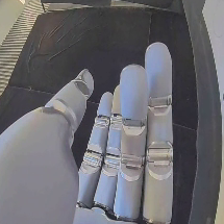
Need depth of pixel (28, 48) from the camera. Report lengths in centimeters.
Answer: 101.7 cm
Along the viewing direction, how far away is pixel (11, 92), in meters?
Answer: 0.880 m
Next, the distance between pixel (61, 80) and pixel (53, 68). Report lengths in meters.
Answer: 0.115 m
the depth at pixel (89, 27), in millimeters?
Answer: 998 mm
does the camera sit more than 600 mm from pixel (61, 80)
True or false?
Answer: true
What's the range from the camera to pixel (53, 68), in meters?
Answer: 0.909 m
